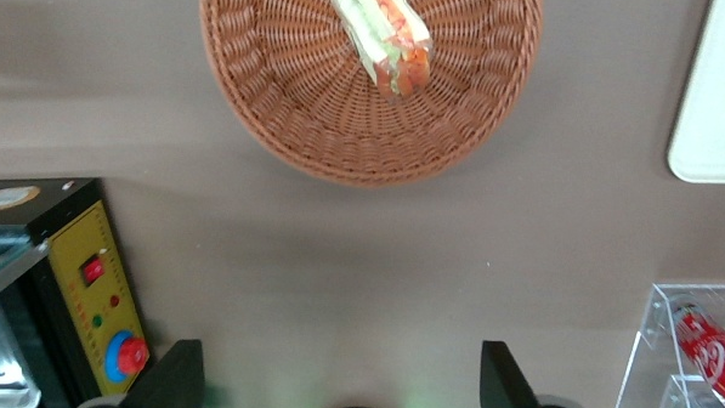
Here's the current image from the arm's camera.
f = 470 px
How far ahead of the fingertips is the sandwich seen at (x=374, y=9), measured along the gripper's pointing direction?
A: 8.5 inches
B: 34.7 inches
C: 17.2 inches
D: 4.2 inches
A
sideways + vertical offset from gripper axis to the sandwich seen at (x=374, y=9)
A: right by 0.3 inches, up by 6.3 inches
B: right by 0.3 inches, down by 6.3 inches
A
